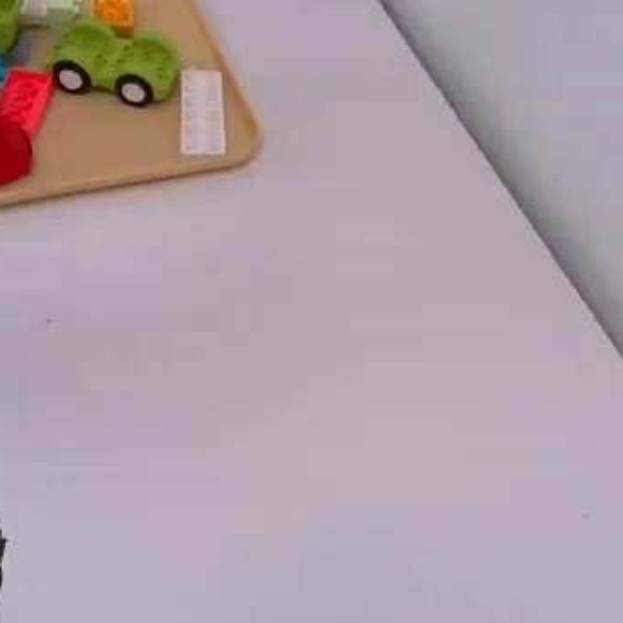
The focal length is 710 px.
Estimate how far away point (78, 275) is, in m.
0.446
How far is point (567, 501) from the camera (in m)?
0.407
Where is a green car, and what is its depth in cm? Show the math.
Pixel: (138, 67)
Edges: (54, 49), (175, 77)
Size in the image = √((175 - 54)² + (77 - 49)²) = 124 px
True size ≈ 9.1 cm
Distance = focal length · true size / size in the image = 710 · 9.1 / 124 = 52.1 cm
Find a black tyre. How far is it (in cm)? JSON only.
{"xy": [73, 80], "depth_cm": 53.2}
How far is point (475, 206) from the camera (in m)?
0.543
